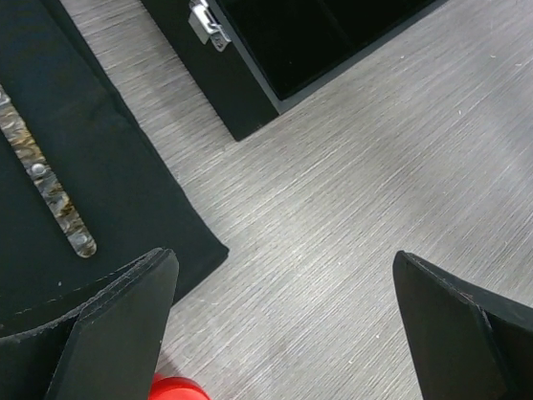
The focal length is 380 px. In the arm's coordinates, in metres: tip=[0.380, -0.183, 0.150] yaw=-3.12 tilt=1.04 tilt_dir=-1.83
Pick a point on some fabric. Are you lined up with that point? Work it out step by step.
Fabric: pixel (133, 207)
Spot straight below the gripper: (209, 254)
Gap right in the image: about -0.048 m
Gap up in the image: about 0.030 m
Image right, in the arm's axes = (cos(yaw), sin(yaw)) = (cos(-3.12), sin(-3.12)) = (-1.000, -0.022)
Image up, in the arm's axes = (-sin(yaw), cos(yaw)) = (0.022, -1.000)
Move = gap right * image right + gap up * image up = -0.048 * (-1.000, -0.022) + 0.030 * (0.022, -1.000) = (0.049, -0.029) m
New position = tip + move = (0.380, -0.183) + (0.049, -0.029) = (0.429, -0.212) m
Distance to move = sqrt(0.049^2 + (-0.029)^2) = 0.057 m
Lined up (within 0.02 m)? 0.057 >= 0.02, so no
